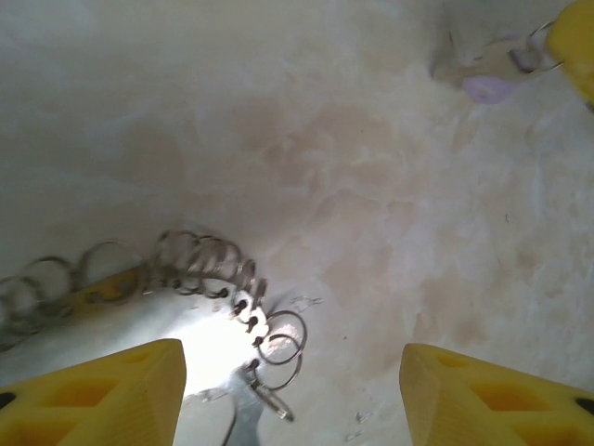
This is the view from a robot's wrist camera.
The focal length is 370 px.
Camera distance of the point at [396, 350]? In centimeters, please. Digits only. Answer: 19.4
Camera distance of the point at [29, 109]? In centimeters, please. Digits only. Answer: 11.5
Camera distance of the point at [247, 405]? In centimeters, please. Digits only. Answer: 15.6
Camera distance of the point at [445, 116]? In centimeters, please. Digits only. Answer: 20.1
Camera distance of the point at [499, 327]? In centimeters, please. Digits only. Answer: 23.4
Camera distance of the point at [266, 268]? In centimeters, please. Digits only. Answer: 15.6
